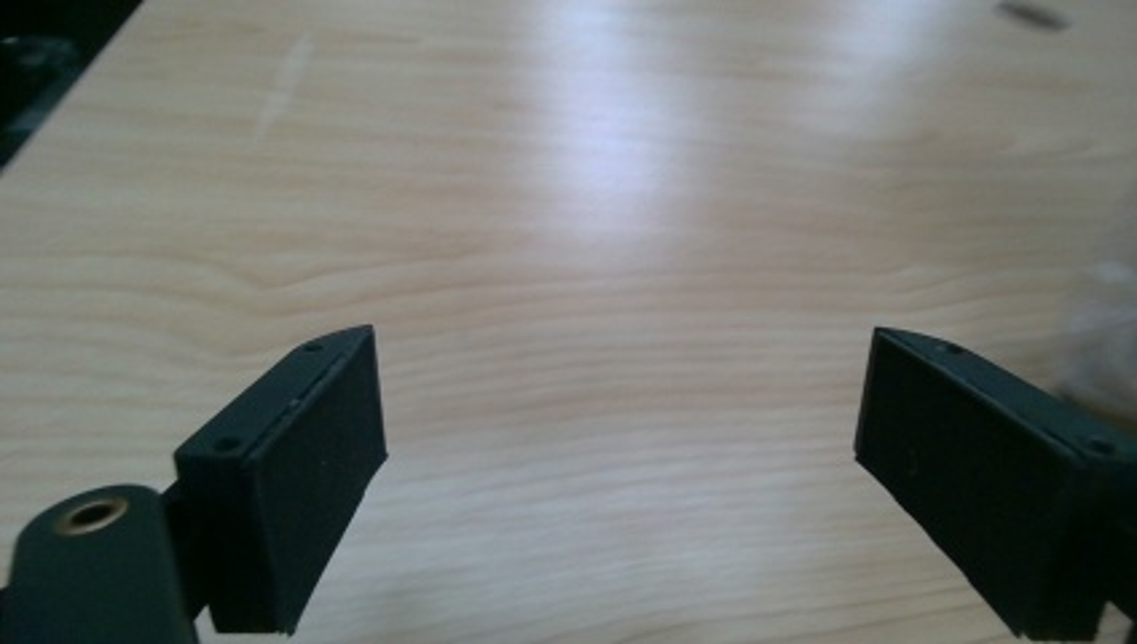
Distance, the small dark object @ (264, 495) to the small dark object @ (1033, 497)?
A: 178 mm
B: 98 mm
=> B: 98 mm
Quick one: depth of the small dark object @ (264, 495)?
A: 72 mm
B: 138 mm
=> A: 72 mm
